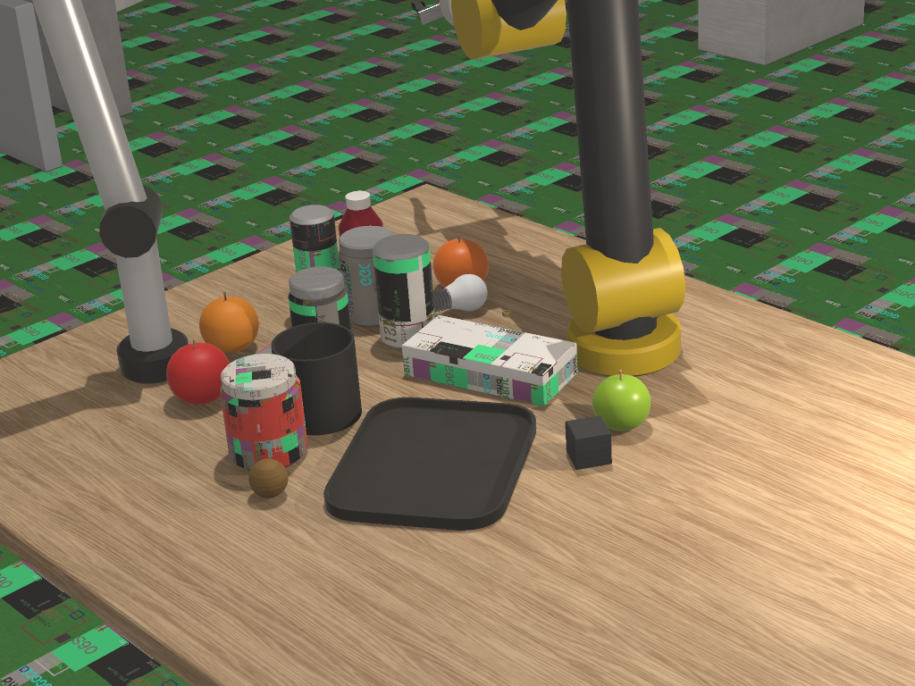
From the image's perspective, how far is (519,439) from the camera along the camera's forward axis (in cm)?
182.7

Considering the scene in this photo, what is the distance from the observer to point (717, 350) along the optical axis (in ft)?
6.490

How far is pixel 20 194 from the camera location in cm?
445.1

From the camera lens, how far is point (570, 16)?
5.990 ft

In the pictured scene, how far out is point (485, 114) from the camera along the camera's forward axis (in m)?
4.747

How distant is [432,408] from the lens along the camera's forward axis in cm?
189.7

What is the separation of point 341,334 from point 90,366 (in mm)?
342

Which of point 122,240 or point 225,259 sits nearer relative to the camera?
point 122,240

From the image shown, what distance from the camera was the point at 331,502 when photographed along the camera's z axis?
1.723 meters

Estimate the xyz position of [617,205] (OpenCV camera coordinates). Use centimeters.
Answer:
(17.3, -14.8, 187.6)

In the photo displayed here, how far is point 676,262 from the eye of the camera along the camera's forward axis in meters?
1.916

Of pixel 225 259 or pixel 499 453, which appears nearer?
pixel 499 453

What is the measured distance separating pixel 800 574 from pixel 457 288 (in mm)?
649

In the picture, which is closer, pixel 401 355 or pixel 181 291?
pixel 401 355

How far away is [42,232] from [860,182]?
197.6 centimetres

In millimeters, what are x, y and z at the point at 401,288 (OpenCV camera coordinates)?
(-64, -63, 1989)

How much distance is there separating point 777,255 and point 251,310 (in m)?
2.041
